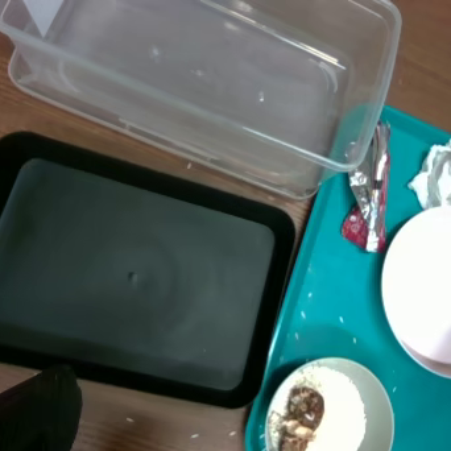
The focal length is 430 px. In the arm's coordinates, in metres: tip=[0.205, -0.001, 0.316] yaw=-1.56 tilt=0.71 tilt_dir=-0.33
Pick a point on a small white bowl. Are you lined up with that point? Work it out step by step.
Small white bowl: pixel (373, 450)
Going straight down, the gripper lands at: (186, 340)
Error right in the picture ≈ 0.172 m
Error up in the picture ≈ -0.098 m
Picture right, in the arm's axes = (cos(yaw), sin(yaw)) = (cos(-1.56), sin(-1.56)) = (0.011, -1.000)
Picture up, in the arm's axes = (-sin(yaw), cos(yaw)) = (1.000, 0.011)
Move = error right × picture right + error up × picture up = 0.172 × (0.011, -1.000) + (-0.098) × (1.000, 0.011) = (-0.096, -0.173) m
Target = tip + move = (0.205, -0.001) + (-0.096, -0.173) = (0.109, -0.174) m
Length of the move = √((-0.096)² + (-0.173)²) = 0.198 m
Lined up (within 0.02 m)? 0.198 ≥ 0.02, so no
